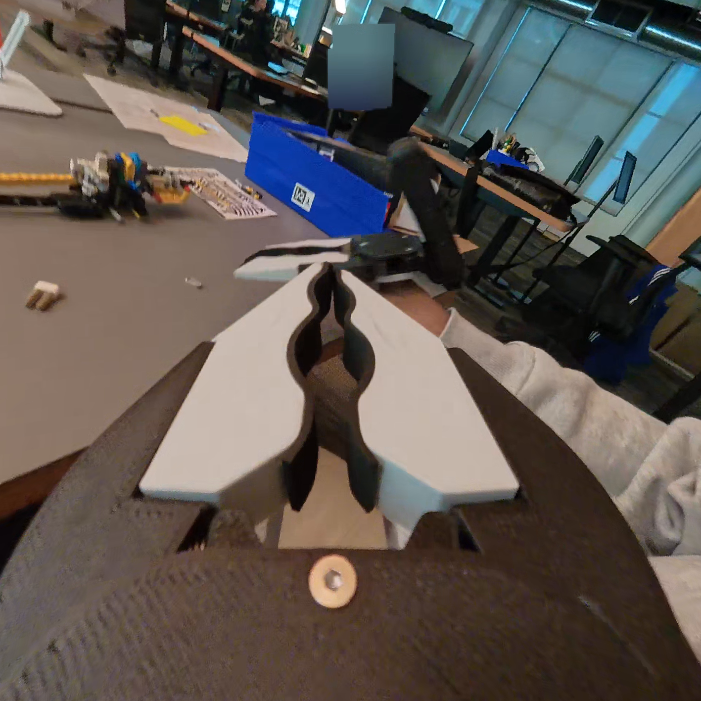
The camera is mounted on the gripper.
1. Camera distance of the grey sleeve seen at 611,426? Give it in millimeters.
366
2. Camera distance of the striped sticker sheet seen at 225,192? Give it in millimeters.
563
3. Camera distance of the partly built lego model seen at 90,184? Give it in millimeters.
373
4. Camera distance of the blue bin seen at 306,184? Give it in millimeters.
594
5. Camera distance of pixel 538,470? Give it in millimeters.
71
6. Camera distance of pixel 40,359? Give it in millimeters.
245
